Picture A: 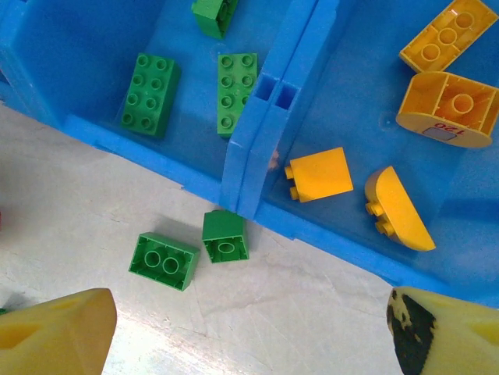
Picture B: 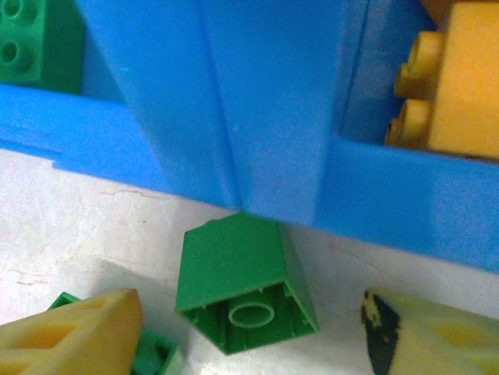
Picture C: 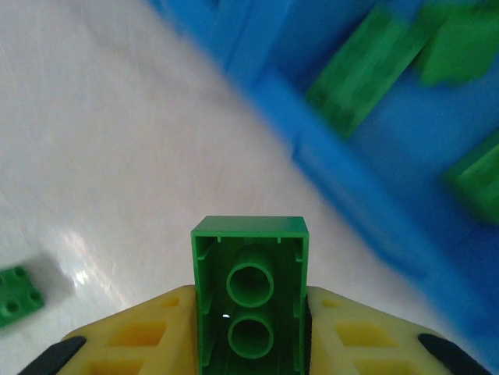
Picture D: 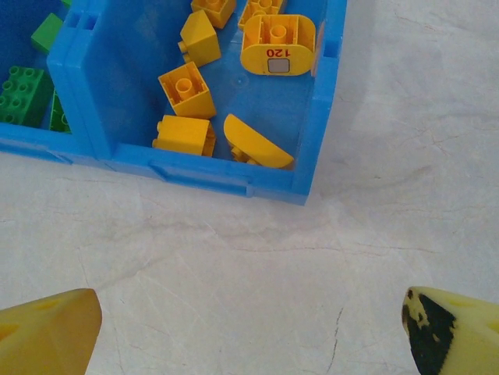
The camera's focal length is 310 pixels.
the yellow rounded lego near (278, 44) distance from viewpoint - 245 mm.
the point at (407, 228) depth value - 242 mm.
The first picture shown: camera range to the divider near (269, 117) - 146 mm.
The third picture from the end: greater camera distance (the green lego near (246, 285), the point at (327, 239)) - The point at (327, 239).
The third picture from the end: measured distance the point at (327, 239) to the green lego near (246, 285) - 38 mm.
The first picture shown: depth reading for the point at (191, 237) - 262 mm.
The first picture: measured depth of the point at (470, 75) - 240 mm.
